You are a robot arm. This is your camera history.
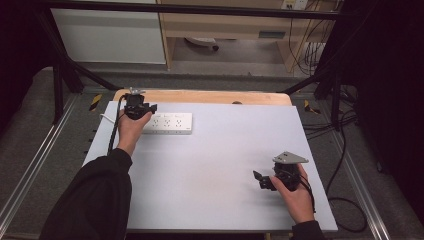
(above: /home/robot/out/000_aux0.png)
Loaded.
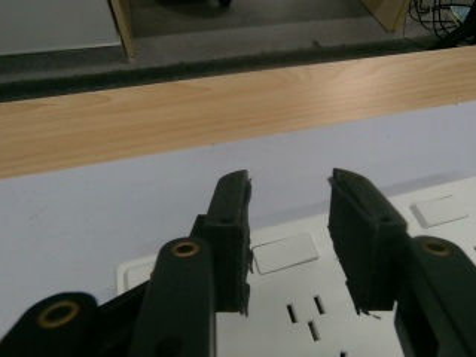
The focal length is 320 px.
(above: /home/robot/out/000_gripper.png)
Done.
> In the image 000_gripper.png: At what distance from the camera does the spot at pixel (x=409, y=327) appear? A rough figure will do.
Around 0.07 meters.
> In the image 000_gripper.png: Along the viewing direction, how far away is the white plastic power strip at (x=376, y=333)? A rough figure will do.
0.13 meters or so.
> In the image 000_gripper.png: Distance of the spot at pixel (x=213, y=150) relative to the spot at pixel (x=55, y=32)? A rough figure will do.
Around 1.32 meters.
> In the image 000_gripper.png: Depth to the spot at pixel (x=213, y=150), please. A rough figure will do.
0.22 meters, roughly.
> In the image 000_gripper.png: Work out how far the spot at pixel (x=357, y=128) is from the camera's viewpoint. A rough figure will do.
It's about 0.24 meters away.
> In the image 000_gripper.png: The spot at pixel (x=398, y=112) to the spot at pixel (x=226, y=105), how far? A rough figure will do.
~0.15 meters
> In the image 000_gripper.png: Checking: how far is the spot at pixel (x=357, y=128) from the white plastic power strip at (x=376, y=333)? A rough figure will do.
Somewhere around 0.15 meters.
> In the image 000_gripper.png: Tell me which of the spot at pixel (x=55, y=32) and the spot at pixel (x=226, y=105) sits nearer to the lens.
The spot at pixel (x=226, y=105) is nearer.
